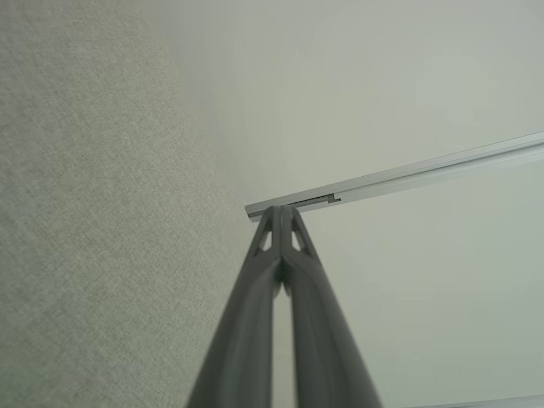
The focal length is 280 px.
### what is distance between the spot at pixel x=385, y=243 and the spot at pixel x=426, y=209
Answer in mm. Digits only.
144

### Give the depth of the spot at pixel x=3, y=37 relative to the camera. Answer in mm. Digits only.
155

### Is the separation between the spot at pixel x=497, y=191 and the camera under 1000 millimetres?
yep

### depth from camera for the spot at pixel x=519, y=143
Answer in mm. Digits only.
603

### Do you think the spot at pixel x=426, y=209 or the spot at pixel x=107, y=343 is closer to the camera?
spot at pixel x=107, y=343

### Which of the spot at pixel x=37, y=351 and the spot at pixel x=385, y=243 is at the front, depth-wise?
spot at pixel x=37, y=351

### Could you work out the distance between the spot at pixel x=107, y=343 and the spot at pixel x=497, y=191 in mm? Digits only.
828

